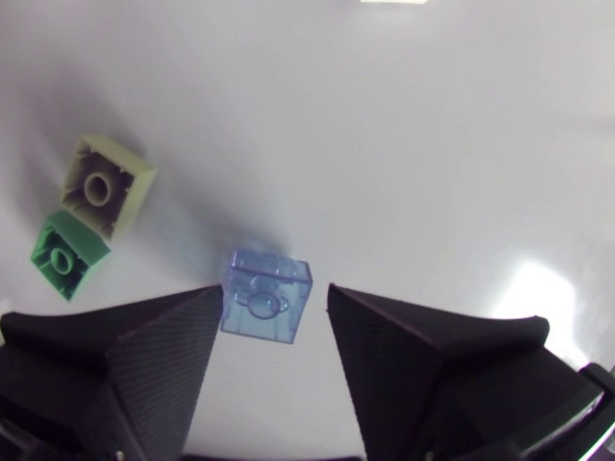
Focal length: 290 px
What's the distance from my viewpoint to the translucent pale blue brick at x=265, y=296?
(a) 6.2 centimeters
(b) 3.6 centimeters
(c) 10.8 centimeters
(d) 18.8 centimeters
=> c
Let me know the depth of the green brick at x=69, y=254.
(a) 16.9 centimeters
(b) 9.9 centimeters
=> b
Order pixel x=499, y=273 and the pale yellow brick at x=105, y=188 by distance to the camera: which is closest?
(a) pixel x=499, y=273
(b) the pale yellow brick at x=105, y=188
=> b
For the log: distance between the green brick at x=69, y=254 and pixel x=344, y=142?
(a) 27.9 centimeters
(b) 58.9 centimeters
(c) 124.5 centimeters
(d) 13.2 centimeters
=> d
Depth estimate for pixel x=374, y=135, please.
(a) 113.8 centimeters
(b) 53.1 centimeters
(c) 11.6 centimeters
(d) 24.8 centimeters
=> c
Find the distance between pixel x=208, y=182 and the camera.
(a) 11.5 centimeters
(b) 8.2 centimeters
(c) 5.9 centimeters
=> a
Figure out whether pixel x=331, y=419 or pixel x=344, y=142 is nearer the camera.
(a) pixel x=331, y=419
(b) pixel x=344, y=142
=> b
